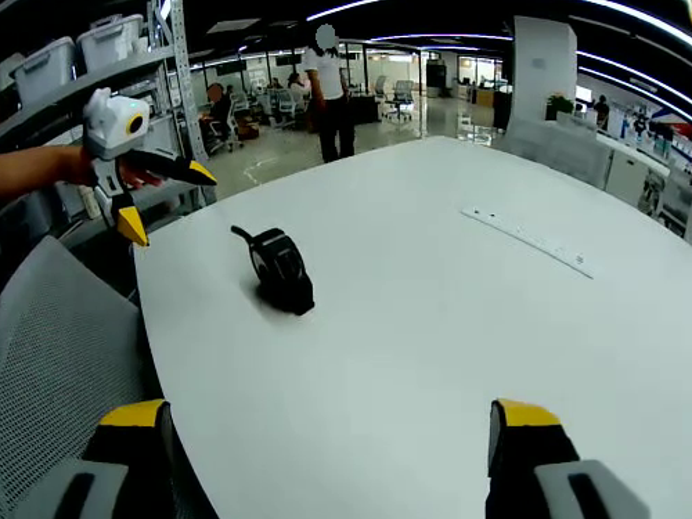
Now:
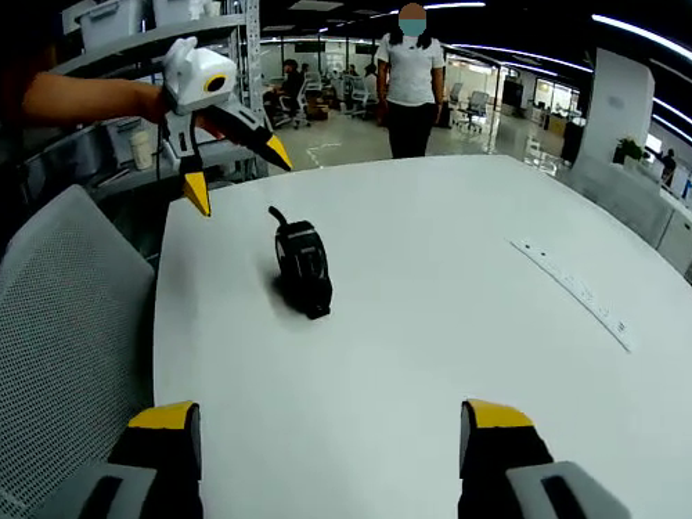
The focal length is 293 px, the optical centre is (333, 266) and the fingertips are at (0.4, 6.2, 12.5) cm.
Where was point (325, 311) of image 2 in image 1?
[310, 306]
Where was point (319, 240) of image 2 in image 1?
[291, 242]
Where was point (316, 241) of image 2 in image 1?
[289, 243]
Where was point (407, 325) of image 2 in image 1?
[386, 303]
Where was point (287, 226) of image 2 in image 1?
[256, 237]
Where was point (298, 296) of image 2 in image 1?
[281, 298]
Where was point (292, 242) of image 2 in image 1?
[268, 249]
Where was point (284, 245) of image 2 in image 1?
[261, 253]
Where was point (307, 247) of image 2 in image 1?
[283, 249]
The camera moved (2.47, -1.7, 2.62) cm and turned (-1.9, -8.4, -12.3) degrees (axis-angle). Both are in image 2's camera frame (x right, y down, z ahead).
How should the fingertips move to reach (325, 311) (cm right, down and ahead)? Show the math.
Same point in image 1: (310, 306)
Lens distortion: small
Without the rotation = (310, 306) rotated by (1.9, 8.4, 12.3) degrees = (346, 295)
Shift in x = 346 - 325 = 21 px
Pixels from centre = 346 - 333 = 13 px
Depth = (focal length * move right - pixels from centre * move ahead) / shift = (293 * 2.47 - 13 * 2.62) / 21 = (723.71 - 34.06) / 21 = 689.65 / 21 = 32.8 cm
Right of the camera = (x - centre x) * depth / focal length = (325 - 333) * 32.8 / 293 = -0.9 cm
Down from the camera = (y - centre y) * depth / focal length = (311 - 266) * 32.8 / 293 = 5.0 cm
Offset = (right, down, depth) - fingertips = (-0.9, 5.0, 32.8) - (0.4, 6.2, 12.5) = (-1.3, -1.2, 20.3) cm
Between the fingers? no
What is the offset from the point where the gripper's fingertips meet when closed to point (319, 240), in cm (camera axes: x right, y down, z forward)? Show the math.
Same point in image 1: (291, 242)
Lens distortion: small
Without the rotation = (291, 242) rotated by (1.9, 8.4, 12.3) degrees = (341, 229)
Shift in x = 341 - 319 = 22 px
Pixels from centre = 341 - 333 = 8 px
Depth = (focal length * move right - pixels from centre * move ahead) / shift = (293 * 2.47 - 8 * 2.62) / 22 = (723.71 - 20.96) / 22 = 702.75 / 22 = 31.9 cm
Right of the camera = (x - centre x) * depth / focal length = (319 - 333) * 31.9 / 293 = -1.5 cm
Down from the camera = (y - centre y) * depth / focal length = (240 - 266) * 31.9 / 293 = -2.8 cm
Offset = (right, down, depth) - fingertips = (-1.5, -2.8, 31.9) - (0.4, 6.2, 12.5) = (-1.9, -9.0, 19.4) cm
Between the fingers? no
